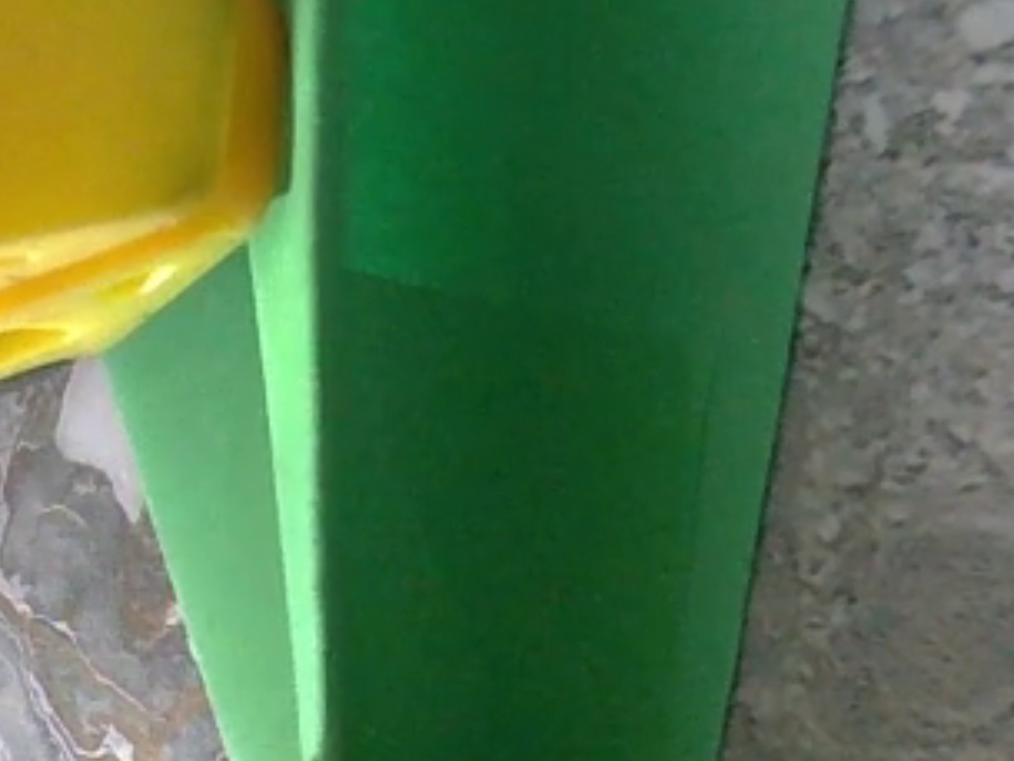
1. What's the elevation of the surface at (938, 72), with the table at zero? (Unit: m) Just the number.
0.000
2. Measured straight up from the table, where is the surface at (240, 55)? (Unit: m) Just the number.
0.030
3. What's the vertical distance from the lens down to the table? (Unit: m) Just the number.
0.069
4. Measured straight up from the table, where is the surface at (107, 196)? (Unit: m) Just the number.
0.038
